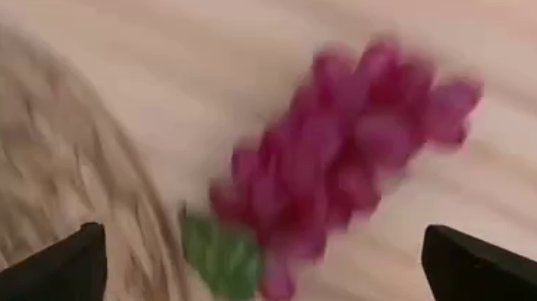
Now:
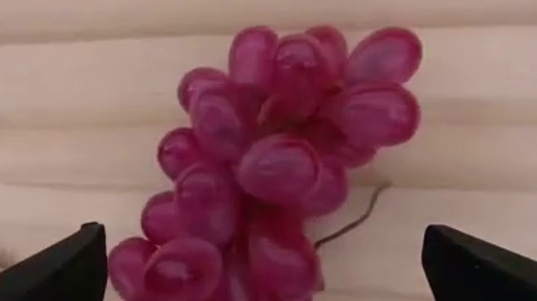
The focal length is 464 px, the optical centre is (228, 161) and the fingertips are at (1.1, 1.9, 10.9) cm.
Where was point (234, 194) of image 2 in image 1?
[340, 141]
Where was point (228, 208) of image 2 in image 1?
[335, 149]
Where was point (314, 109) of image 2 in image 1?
[411, 108]
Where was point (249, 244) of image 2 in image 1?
[338, 175]
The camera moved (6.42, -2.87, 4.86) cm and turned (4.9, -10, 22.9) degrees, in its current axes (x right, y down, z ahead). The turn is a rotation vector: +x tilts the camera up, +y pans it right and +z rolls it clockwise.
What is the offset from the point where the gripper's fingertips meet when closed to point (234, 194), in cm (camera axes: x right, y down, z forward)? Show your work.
In image 1: (340, 141)
Lens distortion: small
Corrected for the turn = (340, 141) rotated by (-4.9, 10, -22.9) degrees = (418, 119)
Shift in x = 418 − 234 = 184 px
Pixels from centre = 418 − 228 = 190 px
Depth = (focal length × move right − pixels from centre × move ahead) ÷ shift = (464 × 6.42 − 190 × 4.86) ÷ 184 = (2978.88 − 923.4) ÷ 184 = 2055.48 ÷ 184 = 11.2 cm
Right of the camera = (x − centre x) × depth ÷ focal length = (234 − 228) × 11.2 ÷ 464 = 0.1 cm
Down from the camera = (y − centre y) × depth ÷ focal length = (194 − 161) × 11.2 ÷ 464 = 0.8 cm
From the fingertips = (right, down, depth) − fingertips = (0.1, 0.8, 11.2) − (1.1, 1.9, 10.9) = (-1.0, -1.1, 0.3) cm
Would closing now pinch that exact spot? maybe
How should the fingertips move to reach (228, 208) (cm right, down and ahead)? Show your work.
In image 1: (335, 149)
Lens distortion: small
Corrected for the turn = (335, 149) rotated by (-4.9, 10, -22.9) degrees = (416, 129)
Shift in x = 416 − 228 = 188 px
Pixels from centre = 416 − 228 = 188 px
Depth = (focal length × move right − pixels from centre × move ahead) ÷ shift = (464 × 6.42 − 188 × 4.86) ÷ 188 = (2978.88 − 913.68) ÷ 188 = 2065.2 ÷ 188 = 11.0 cm
Right of the camera = (x − centre x) × depth ÷ focal length = (228 − 228) × 11.0 ÷ 464 = 0.0 cm
Down from the camera = (y − centre y) × depth ÷ focal length = (208 − 161) × 11.0 ÷ 464 = 1.1 cm
From the fingertips = (right, down, depth) − fingertips = (0.0, 1.1, 11.0) − (1.1, 1.9, 10.9) = (-1.1, -0.8, 0.1) cm
Would closing now pinch that exact spot? yes
